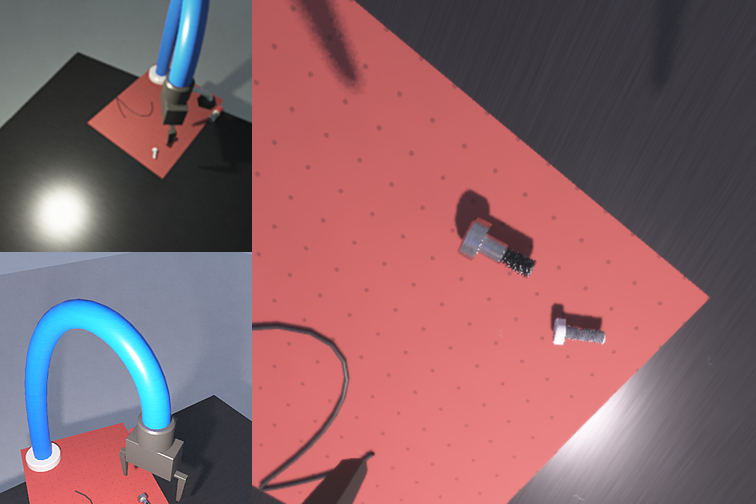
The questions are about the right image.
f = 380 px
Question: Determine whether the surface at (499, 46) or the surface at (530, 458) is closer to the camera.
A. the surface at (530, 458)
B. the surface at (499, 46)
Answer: B.

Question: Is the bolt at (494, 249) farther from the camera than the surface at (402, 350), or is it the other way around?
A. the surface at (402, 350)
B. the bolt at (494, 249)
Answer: A.

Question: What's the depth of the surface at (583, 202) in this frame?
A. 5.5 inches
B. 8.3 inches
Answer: B.

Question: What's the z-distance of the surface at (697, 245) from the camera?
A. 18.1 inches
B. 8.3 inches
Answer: B.

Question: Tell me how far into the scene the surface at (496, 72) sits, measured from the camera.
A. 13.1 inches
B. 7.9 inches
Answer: B.

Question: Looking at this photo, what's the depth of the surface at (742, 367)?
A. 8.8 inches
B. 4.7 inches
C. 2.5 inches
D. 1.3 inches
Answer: A.

